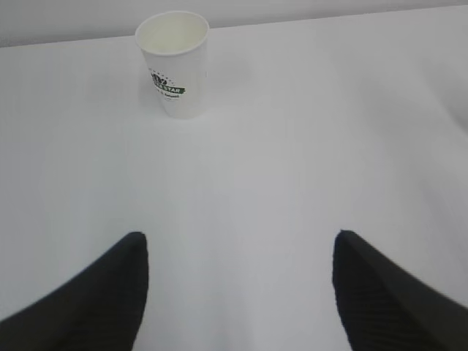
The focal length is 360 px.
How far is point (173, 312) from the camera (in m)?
0.332
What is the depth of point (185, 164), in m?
0.444
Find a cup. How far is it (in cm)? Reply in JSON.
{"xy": [171, 38], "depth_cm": 46.9}
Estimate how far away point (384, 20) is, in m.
0.633
